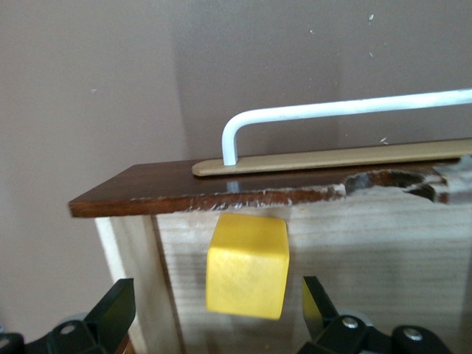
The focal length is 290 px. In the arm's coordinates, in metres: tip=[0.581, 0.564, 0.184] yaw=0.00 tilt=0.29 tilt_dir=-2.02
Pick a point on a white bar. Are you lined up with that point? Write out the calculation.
White bar: at (459, 96)
Where the gripper would land: (220, 276)
Offset right in the picture ≈ 0.118 m
Offset up in the picture ≈ 0.101 m
Picture right, in the arm's axes = (cos(yaw), sin(yaw)) = (cos(0.00), sin(0.00)) = (1.000, 0.000)
Picture up, in the arm's axes = (-sin(yaw), cos(yaw)) = (0.000, 1.000)
Move = offset right × picture right + offset up × picture up = 0.118 × (1.000, 0.000) + 0.101 × (0.000, 1.000) = (0.118, 0.101) m
New position = tip + move = (0.581, 0.564) + (0.118, 0.101) = (0.699, 0.665) m
Length of the move = √(0.118² + 0.101²) = 0.155 m
Lined up (within 0.02 m)? 0.155 ≥ 0.02, so no
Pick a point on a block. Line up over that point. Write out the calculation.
Block: at (248, 256)
Where the gripper would land: (220, 276)
Offset right in the picture ≈ 0.016 m
Offset up in the picture ≈ 0.015 m
Picture right, in the arm's axes = (cos(yaw), sin(yaw)) = (cos(0.00), sin(0.00)) = (1.000, 0.000)
Picture up, in the arm's axes = (-sin(yaw), cos(yaw)) = (0.000, 1.000)
Move = offset right × picture right + offset up × picture up = 0.016 × (1.000, 0.000) + 0.015 × (0.000, 1.000) = (0.016, 0.015) m
New position = tip + move = (0.581, 0.564) + (0.016, 0.015) = (0.597, 0.579) m
Length of the move = √(0.016² + 0.015²) = 0.022 m
Lined up to begin with (within 0.02 m)? 0.022 ≥ 0.02, so no
